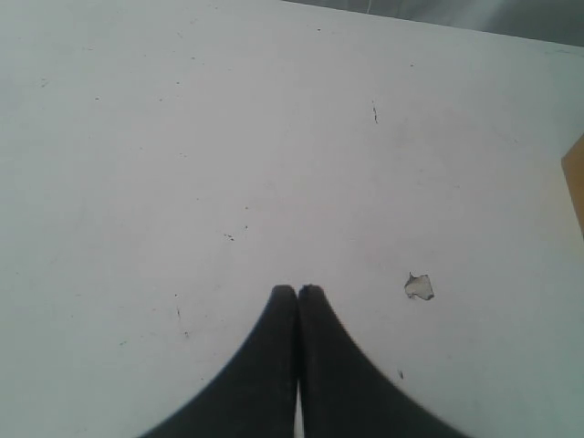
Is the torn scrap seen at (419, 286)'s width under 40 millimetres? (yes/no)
Yes.
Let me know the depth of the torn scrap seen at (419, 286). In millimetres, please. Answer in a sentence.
The camera sees the torn scrap seen at (419, 286) at a depth of 306 millimetres.
